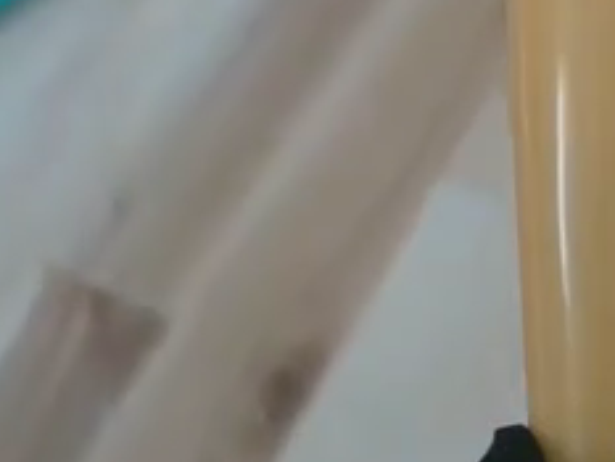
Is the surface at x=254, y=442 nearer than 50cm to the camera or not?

Yes

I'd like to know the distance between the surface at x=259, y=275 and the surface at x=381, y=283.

3.1cm

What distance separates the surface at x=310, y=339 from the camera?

20.4cm

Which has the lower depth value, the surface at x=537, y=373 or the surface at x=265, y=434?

The surface at x=537, y=373

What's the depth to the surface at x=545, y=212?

9.2cm

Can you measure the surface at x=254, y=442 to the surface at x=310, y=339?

2.7cm

